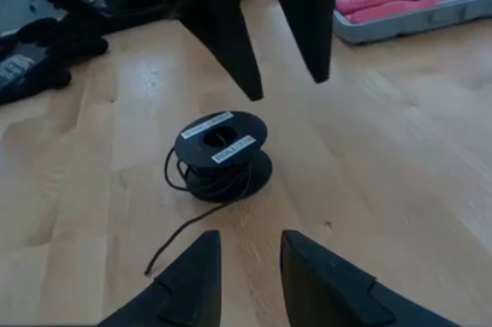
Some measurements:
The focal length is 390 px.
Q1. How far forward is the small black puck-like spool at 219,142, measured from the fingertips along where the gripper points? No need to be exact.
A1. That'd be 7 in.

